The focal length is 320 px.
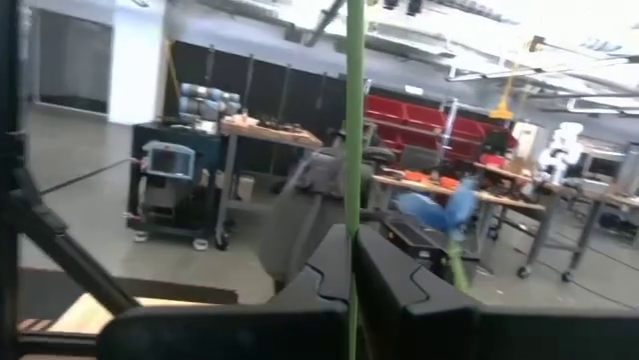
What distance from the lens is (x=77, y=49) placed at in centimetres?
454.8

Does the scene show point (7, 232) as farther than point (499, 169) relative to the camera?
No

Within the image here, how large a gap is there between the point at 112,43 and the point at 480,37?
517.9cm

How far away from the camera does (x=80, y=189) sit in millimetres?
3062

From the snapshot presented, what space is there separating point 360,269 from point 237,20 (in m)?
5.118

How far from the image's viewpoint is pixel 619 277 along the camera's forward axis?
369.5 centimetres

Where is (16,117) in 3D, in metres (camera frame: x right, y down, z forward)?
(-0.295, -0.062, 0.308)

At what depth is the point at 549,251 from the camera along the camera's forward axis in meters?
3.857

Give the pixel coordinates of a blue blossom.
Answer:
(439, 209)

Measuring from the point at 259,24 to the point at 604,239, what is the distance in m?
6.220

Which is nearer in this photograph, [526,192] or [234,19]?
[526,192]

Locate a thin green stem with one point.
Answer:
(354, 180)

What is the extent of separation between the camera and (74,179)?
319.4cm

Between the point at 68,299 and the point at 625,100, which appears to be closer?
the point at 68,299

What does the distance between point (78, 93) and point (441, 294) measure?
6.038 meters

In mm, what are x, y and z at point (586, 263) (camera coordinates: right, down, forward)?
(3319, 1018, 3975)

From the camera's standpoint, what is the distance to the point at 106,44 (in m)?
4.574

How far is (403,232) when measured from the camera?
2235 millimetres

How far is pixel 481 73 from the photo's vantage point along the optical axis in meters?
4.608
